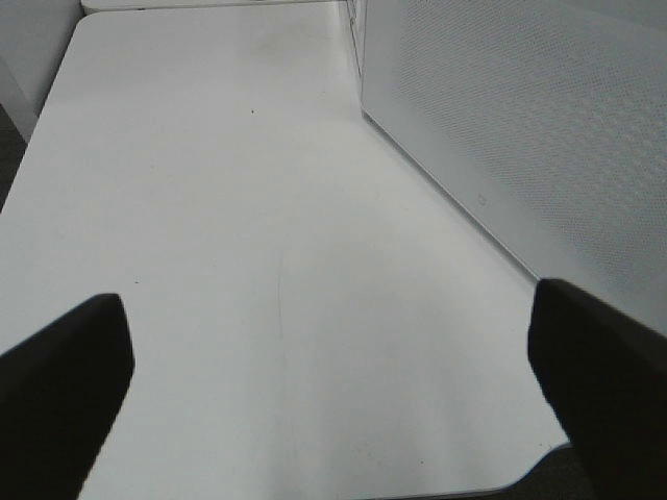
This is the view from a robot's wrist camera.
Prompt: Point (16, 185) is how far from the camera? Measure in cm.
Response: 49.6 centimetres.

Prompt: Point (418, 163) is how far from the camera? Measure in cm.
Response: 48.6 centimetres.

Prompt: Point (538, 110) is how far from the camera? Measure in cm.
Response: 33.4 centimetres.

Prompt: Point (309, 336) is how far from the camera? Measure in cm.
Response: 38.9 centimetres.

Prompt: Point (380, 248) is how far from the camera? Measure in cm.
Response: 43.9 centimetres.

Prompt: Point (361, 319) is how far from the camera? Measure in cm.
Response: 39.7 centimetres.

